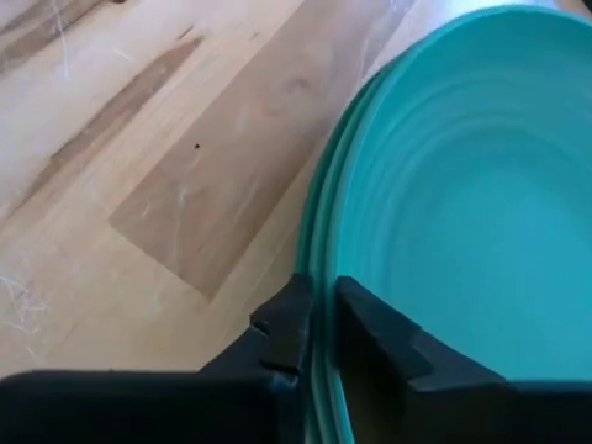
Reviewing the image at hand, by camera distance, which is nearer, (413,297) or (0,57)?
(0,57)

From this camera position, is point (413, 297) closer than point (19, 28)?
No

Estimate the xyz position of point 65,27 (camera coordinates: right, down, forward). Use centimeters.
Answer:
(-7.8, -6.6, 13.1)

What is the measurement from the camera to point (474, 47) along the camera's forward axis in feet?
0.551

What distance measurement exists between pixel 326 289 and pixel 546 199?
15.9 centimetres

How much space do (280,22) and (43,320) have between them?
150 mm

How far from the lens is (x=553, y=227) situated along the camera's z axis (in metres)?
0.205

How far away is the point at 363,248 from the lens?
0.495 feet

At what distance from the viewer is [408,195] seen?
0.169 meters

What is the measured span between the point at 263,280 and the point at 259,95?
0.076 metres

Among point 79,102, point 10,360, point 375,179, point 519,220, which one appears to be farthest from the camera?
point 519,220

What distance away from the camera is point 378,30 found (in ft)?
0.684

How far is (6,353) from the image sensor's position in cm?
10.6

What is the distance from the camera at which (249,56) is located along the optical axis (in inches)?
6.53

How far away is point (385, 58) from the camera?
20.7 centimetres

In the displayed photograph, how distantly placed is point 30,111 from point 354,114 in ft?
0.345

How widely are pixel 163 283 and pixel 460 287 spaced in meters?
0.125

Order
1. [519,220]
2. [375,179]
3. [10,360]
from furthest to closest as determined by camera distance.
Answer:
[519,220] > [375,179] > [10,360]

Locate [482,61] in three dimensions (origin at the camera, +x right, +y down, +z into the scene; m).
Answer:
(0.079, -0.068, 0.174)

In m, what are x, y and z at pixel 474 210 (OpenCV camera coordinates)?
(0.082, -0.005, 0.188)

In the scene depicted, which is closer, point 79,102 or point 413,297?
point 79,102

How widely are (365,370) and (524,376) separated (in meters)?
0.145

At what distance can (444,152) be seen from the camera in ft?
0.585
